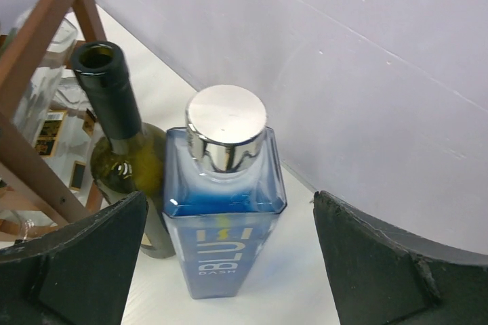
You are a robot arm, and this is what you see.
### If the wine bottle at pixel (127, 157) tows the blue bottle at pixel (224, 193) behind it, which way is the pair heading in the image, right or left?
Left

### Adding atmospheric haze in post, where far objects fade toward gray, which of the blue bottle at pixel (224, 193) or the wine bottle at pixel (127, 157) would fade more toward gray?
The wine bottle

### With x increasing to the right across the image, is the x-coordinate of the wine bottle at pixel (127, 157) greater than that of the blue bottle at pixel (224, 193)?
No

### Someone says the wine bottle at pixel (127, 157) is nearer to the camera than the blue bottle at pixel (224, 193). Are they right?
No

